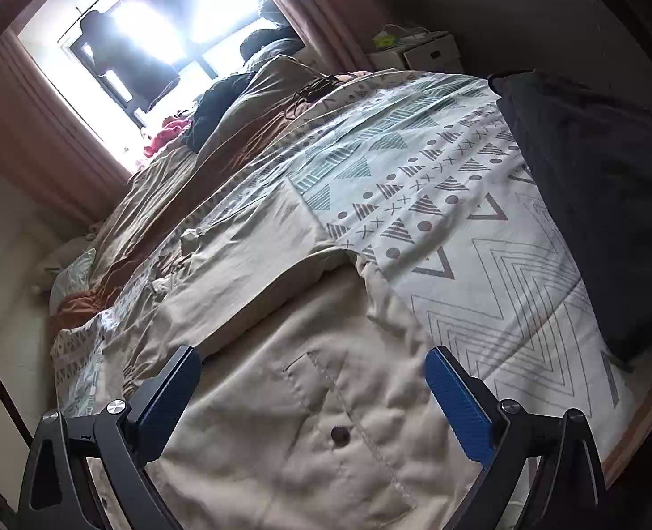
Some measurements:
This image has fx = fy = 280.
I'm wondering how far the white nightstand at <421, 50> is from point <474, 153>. 118.6 cm
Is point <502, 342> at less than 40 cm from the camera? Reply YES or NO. YES
